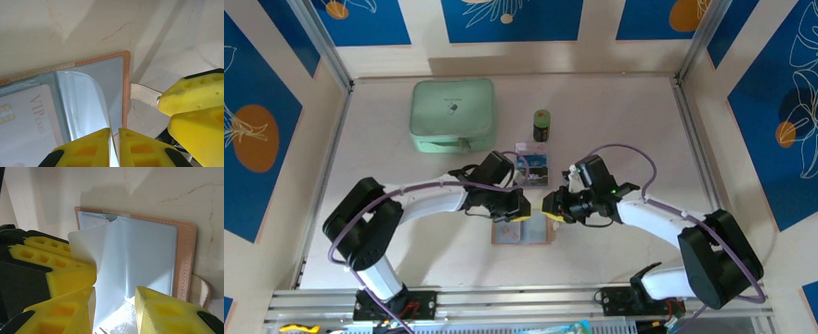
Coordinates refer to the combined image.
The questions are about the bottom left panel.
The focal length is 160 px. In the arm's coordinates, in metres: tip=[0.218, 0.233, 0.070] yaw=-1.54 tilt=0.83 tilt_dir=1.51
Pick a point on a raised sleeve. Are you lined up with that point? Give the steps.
Raised sleeve: pixel (117, 258)
Where the gripper would land if lowered straight down: (161, 264)
Error right in the image: about -0.041 m
Error up in the image: about -0.009 m (measured parallel to the ground, though from here the point appears above the landing spot)
Image right, in the arm's axes = (cos(yaw), sin(yaw)) = (cos(-1.54), sin(-1.54)) = (0.031, -1.000)
Image up, in the arm's axes = (-sin(yaw), cos(yaw)) = (1.000, 0.031)
Move = error right * image right + error up * image up = -0.041 * (0.031, -1.000) + (-0.009) * (1.000, 0.031) = (-0.010, 0.041) m
Goal = tip + move = (0.218, 0.233) + (-0.010, 0.041) = (0.208, 0.274) m
Length of the move = sqrt((-0.010)^2 + 0.041^2) = 0.042 m
Lined up (within 0.02 m)? 0.042 >= 0.02, so no
